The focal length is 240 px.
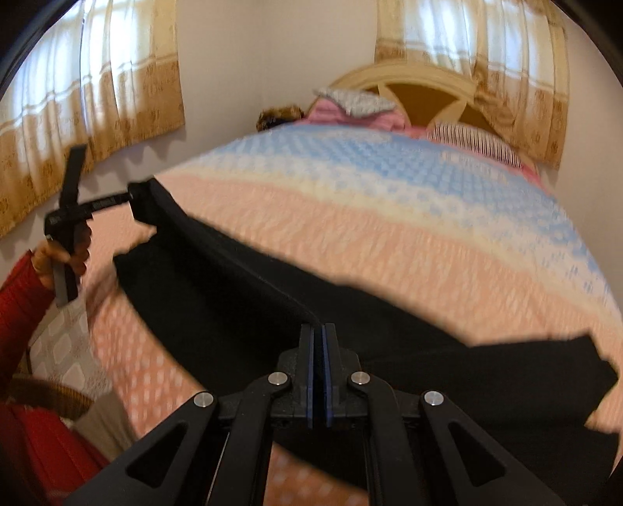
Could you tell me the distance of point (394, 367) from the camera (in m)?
0.176

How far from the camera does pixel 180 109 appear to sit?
1.228 metres

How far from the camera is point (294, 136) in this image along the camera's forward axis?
3.215ft

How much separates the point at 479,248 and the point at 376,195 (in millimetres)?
242

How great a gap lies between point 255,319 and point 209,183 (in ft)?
1.617

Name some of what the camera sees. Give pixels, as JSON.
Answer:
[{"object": "wicker seat", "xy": [42, 393]}]

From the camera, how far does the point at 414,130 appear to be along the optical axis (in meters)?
1.243

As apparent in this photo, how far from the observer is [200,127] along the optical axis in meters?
1.478

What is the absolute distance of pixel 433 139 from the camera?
1079 millimetres

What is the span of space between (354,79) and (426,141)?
36.61 inches

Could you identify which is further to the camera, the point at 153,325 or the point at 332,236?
the point at 332,236

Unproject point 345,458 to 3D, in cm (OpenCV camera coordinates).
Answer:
(2.5, 14.5, 13.9)

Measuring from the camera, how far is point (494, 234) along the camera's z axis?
0.388 meters

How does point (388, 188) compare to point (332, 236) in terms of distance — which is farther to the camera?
point (388, 188)

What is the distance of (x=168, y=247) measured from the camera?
327mm

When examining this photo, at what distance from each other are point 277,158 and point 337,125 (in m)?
0.754

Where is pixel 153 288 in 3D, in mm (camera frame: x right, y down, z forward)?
(-220, 28, 277)
